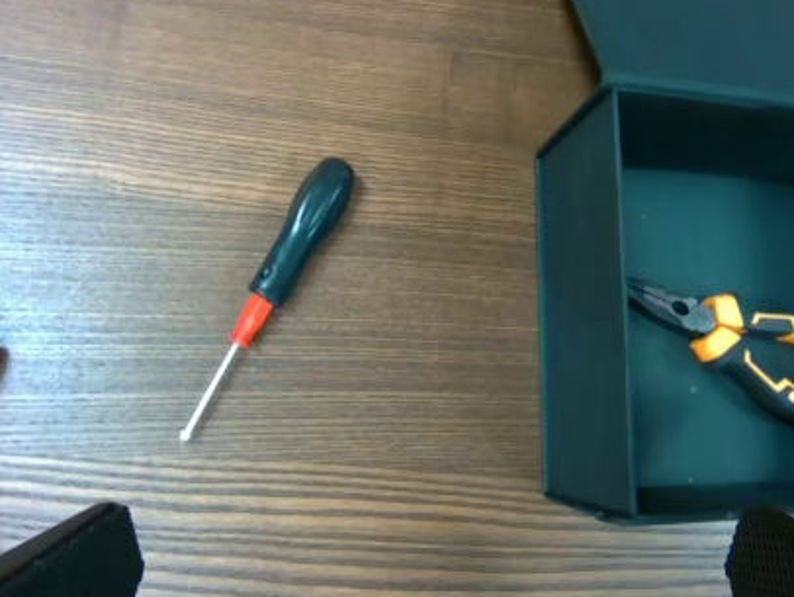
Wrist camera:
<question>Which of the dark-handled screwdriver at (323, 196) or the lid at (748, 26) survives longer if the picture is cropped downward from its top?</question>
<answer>the dark-handled screwdriver</answer>
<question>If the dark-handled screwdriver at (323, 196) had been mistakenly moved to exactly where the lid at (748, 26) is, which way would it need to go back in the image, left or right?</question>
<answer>left</answer>
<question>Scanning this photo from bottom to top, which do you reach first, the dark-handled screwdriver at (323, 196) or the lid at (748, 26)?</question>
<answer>the dark-handled screwdriver</answer>
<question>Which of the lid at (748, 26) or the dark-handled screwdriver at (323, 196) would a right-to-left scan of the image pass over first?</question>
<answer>the lid</answer>
